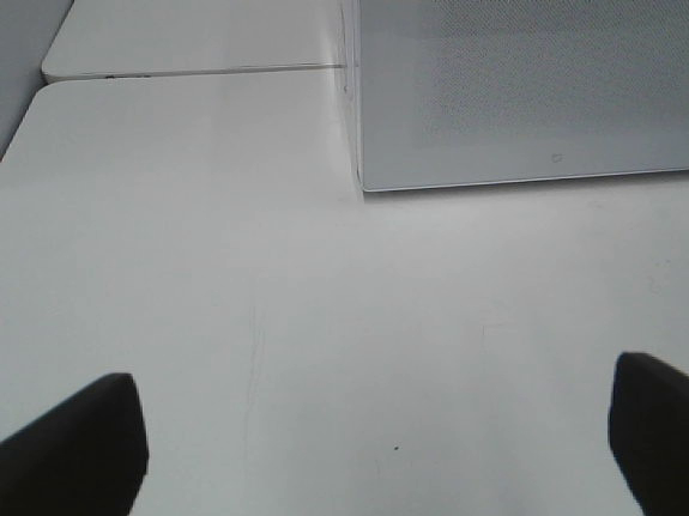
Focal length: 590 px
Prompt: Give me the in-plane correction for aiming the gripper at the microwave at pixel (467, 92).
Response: Right 73 mm, up 31 mm.

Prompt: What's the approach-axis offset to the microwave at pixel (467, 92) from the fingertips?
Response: Around 376 mm.

